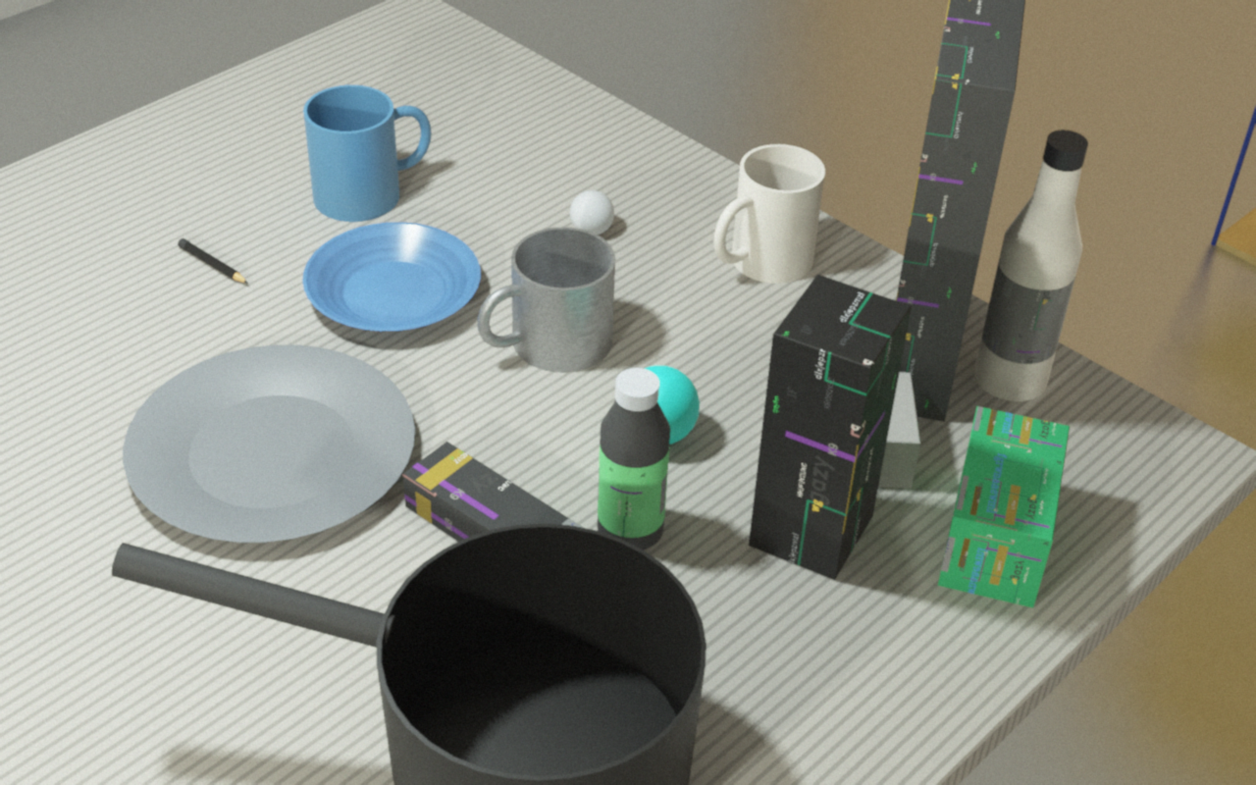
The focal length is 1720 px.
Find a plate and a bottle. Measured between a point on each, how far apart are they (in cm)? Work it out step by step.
Plate: at (268, 443), depth: about 132.2 cm
Bottle: at (634, 461), depth: about 119.5 cm
Gap in the image plane: about 28.2 cm
Depth gap = 132.2 - 119.5 = 12.7 cm
Straight-line distance = sqrt(gap in the image plane^2 + depth gap^2) = sqrt(28.2^2 + 12.7^2) = 30.9 cm
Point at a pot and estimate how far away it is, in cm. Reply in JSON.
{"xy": [507, 655], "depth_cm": 117.4}
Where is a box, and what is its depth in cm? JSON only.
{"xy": [826, 423], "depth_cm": 115.2}
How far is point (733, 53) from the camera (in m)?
3.53
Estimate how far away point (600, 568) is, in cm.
112.9
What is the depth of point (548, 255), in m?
1.42
